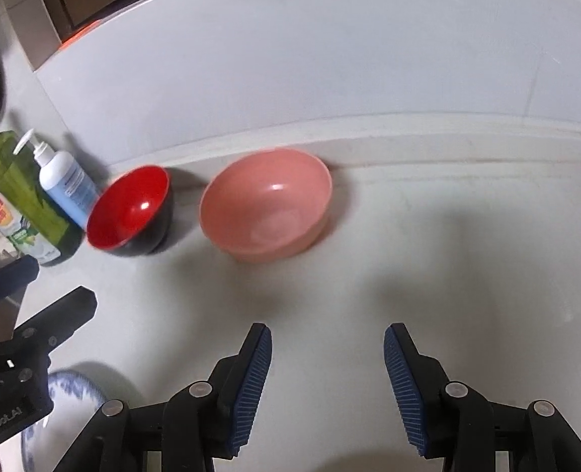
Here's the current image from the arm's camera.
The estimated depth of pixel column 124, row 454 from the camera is 5.2 cm.
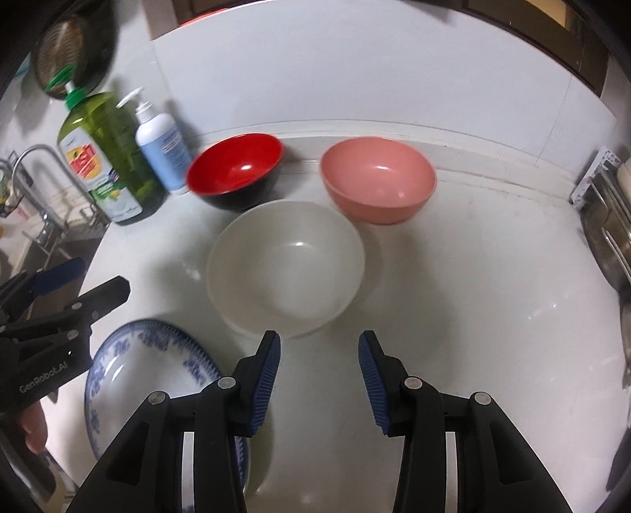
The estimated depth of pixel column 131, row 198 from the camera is 24.7 cm.
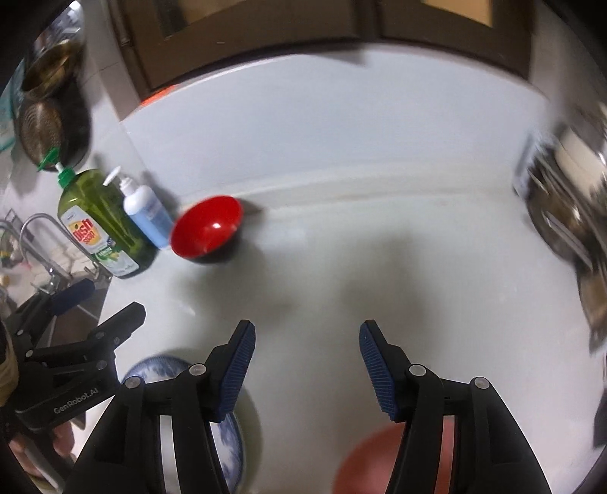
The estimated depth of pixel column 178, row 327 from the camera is 27.7 cm.
